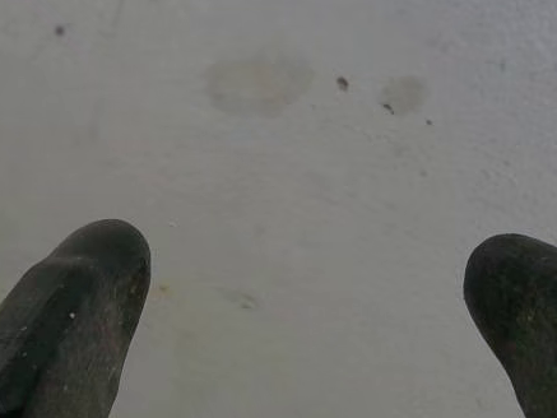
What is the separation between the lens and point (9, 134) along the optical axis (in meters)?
0.45

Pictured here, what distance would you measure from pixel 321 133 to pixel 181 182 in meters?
0.12

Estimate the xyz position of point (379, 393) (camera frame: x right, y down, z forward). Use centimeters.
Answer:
(7.5, 13.8, 38.9)

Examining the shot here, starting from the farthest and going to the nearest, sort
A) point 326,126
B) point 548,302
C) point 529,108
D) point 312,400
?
point 312,400
point 326,126
point 529,108
point 548,302

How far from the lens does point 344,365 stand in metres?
0.39

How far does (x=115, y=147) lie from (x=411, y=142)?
0.23 meters

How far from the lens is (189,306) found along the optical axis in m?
0.43

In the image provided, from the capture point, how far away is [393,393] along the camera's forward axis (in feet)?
1.26

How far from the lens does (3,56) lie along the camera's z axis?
1.399ft

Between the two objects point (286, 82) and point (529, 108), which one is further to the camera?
point (286, 82)

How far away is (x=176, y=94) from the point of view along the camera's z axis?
38.2 centimetres

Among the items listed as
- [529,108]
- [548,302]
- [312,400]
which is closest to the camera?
[548,302]

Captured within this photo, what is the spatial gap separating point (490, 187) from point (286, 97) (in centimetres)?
14.4

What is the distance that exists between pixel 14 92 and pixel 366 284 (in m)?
0.33

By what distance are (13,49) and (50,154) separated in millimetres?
90

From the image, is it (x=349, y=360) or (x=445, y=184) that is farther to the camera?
(x=349, y=360)

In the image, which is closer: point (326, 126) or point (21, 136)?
point (326, 126)

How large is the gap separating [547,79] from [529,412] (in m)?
0.26

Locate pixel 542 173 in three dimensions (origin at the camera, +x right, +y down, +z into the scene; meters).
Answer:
(0.158, -0.021, 0.311)

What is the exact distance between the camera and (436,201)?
0.34m

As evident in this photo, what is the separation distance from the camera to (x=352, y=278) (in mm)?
372

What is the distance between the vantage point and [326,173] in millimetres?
358

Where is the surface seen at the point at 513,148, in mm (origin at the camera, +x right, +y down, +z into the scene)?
(141, -37, 313)
